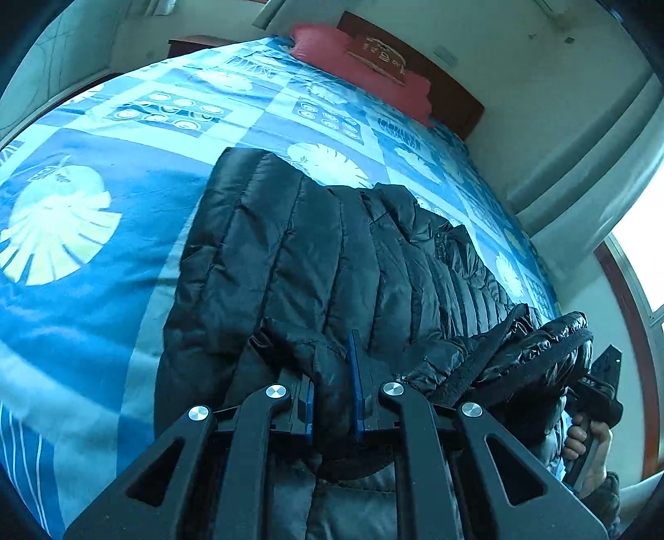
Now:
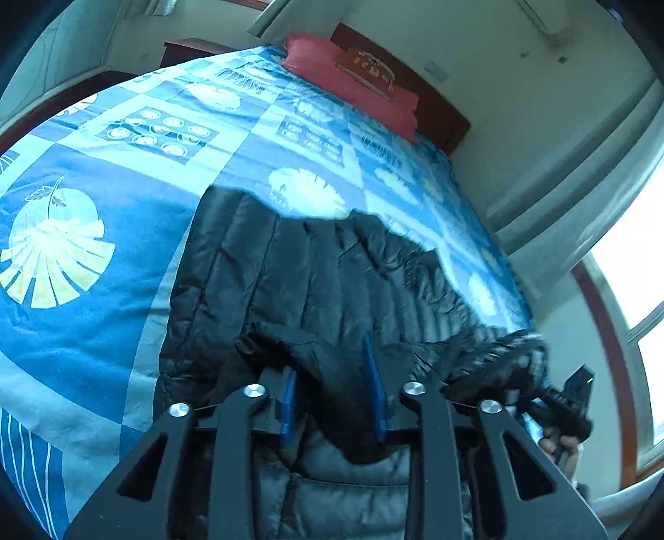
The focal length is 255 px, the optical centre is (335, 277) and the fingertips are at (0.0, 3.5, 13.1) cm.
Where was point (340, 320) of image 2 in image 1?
[376, 286]
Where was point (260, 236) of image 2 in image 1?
[285, 194]
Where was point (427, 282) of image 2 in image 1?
[458, 257]
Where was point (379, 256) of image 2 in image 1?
[410, 226]
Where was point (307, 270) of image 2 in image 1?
[338, 230]
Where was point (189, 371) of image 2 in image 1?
[201, 343]
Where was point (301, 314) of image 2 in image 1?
[334, 278]
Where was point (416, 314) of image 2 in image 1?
[453, 287]
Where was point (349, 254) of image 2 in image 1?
[378, 223]
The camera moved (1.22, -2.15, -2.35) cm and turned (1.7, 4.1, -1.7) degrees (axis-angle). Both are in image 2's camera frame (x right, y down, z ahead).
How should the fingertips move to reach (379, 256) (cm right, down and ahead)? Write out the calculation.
In image 1: (410, 226)
Lens distortion: too large to triangulate
Depth by eye ≈ 31.5 cm
Right of the camera ≈ 5.6 cm
Down from the camera ≈ -2.5 cm
Offset = (right, down, depth) − fingertips = (5.6, -2.5, 31.5) − (0.0, 3.5, 13.1) = (5.6, -6.0, 18.4) cm
Between the fingers? no
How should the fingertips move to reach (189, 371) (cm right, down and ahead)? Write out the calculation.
In image 1: (201, 343)
Lens distortion: too large to triangulate
Depth by eye ≈ 11.6 cm
Right of the camera ≈ -8.0 cm
Down from the camera ≈ 5.2 cm
Offset = (right, down, depth) − fingertips = (-8.0, 5.2, 11.6) − (0.0, 3.5, 13.1) = (-8.0, 1.7, -1.5) cm
Between the fingers? no
